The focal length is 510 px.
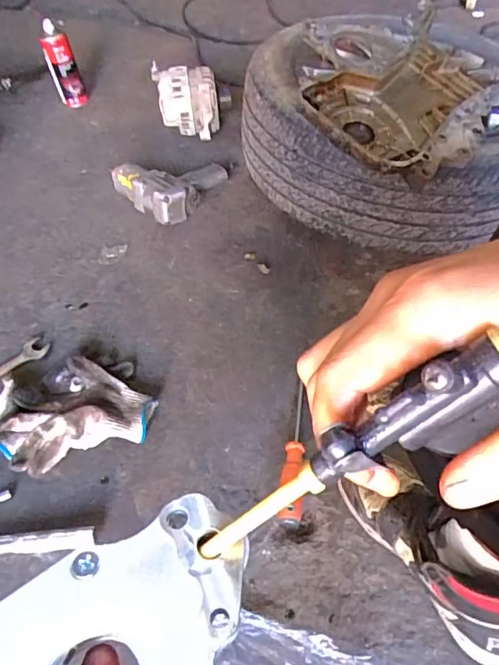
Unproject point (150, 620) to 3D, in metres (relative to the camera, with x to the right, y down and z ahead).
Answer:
(-0.039, 0.113, 0.200)

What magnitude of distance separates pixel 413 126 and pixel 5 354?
0.732m

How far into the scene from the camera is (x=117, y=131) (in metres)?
1.167

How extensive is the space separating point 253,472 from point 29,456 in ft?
0.954

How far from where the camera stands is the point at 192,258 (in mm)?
908

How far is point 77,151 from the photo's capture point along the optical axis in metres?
1.136

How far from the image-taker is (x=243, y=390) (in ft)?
2.514

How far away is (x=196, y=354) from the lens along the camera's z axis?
2.557 ft

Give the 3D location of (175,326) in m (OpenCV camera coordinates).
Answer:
(-0.116, -0.010, 0.808)

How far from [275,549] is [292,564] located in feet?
0.087

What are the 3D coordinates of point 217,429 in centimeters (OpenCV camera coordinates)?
(-4.5, 13.7, 72.2)

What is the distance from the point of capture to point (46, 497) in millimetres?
628

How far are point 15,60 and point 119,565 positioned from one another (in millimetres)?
1494

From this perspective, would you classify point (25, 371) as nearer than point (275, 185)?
Yes

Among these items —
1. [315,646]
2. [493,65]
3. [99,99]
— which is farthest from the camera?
[99,99]

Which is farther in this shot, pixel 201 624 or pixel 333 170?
pixel 333 170

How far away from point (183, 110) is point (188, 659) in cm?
106.5

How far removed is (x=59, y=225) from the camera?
95.3 centimetres

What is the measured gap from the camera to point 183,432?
2.320 feet

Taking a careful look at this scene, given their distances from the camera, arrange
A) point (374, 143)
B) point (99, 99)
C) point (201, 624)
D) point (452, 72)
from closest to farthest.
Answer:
1. point (201, 624)
2. point (374, 143)
3. point (452, 72)
4. point (99, 99)

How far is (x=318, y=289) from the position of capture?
0.939 m

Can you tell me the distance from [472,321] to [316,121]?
65.2cm

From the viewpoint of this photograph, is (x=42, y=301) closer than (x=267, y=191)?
Yes
